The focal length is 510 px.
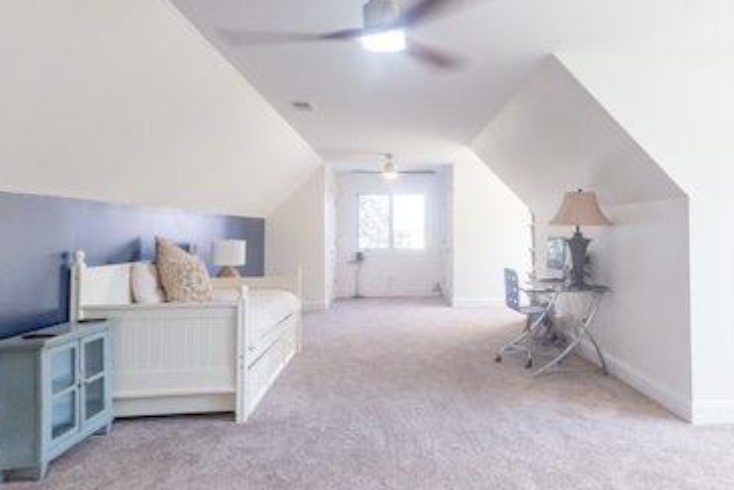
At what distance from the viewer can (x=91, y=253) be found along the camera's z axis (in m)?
3.76

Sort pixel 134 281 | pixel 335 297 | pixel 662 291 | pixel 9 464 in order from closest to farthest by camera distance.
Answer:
1. pixel 9 464
2. pixel 662 291
3. pixel 134 281
4. pixel 335 297

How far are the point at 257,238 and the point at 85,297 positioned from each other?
4.43 metres

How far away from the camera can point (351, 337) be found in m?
6.07

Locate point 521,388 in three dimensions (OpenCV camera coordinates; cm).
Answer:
(123, 111, 388)

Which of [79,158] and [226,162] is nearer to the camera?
[79,158]

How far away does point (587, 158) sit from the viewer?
3.77m

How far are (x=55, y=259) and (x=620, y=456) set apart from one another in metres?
3.40

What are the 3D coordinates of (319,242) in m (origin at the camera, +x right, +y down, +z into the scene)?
(-0.62, -0.05, 8.09)

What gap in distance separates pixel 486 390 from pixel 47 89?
323 centimetres

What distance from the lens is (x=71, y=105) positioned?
2.78 metres

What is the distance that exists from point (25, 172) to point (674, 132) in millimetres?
3637

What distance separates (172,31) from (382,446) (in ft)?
8.25

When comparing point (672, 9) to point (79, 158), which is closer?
point (672, 9)

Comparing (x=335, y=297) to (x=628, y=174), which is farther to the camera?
(x=335, y=297)

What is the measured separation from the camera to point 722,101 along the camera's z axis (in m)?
2.85

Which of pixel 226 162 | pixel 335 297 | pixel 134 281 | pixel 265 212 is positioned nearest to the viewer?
pixel 134 281

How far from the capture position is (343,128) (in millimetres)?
5492

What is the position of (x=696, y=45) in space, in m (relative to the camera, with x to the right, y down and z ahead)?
(1.95, -1.18, 2.70)

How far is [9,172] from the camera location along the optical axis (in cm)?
286

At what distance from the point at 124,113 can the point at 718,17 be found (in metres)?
3.28

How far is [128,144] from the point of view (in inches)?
138

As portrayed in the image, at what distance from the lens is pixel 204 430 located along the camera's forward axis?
11.0ft
